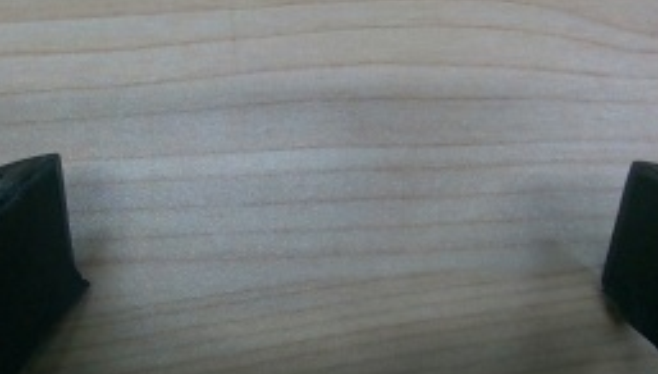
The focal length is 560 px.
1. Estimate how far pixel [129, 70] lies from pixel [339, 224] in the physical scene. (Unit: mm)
53
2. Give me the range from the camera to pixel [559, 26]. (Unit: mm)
121
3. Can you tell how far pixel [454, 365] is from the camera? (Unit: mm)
94
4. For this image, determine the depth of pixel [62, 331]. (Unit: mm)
91
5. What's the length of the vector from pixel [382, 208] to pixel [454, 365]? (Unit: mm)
29
